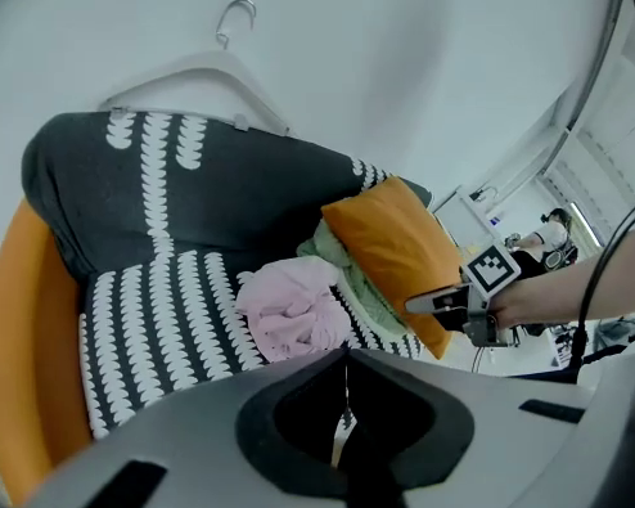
Q1. Find the depth of pixel (252,338). I need it in cm. Number only.
A1. 37.6

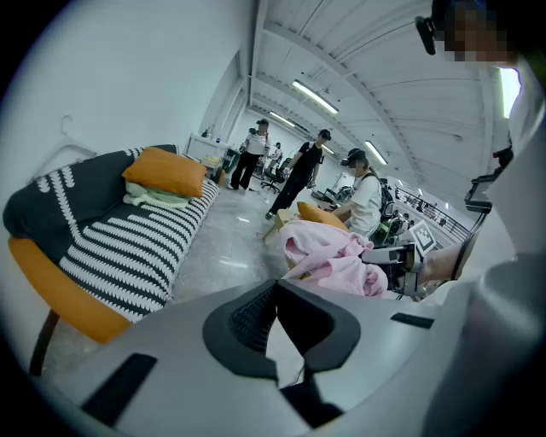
Q2. Find the depth of pixel (210,176). I need it in cm. Number only.
A2. 135.0

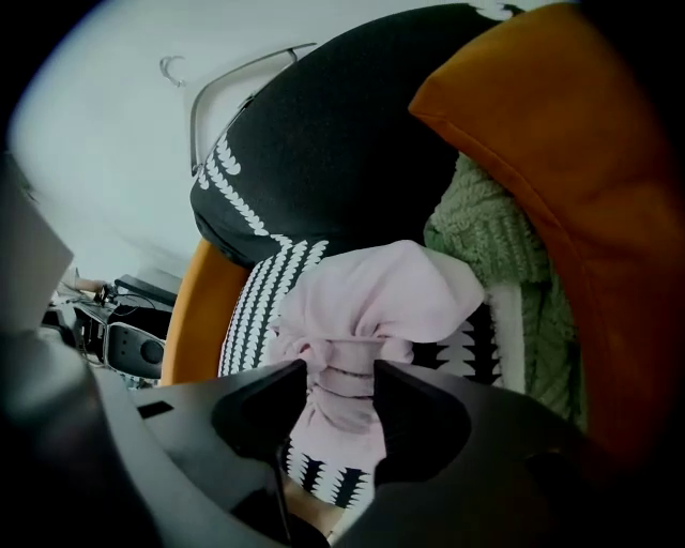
Q3. Find the depth of pixel (292,181). I need it in cm. Number only.
A3. 25.7

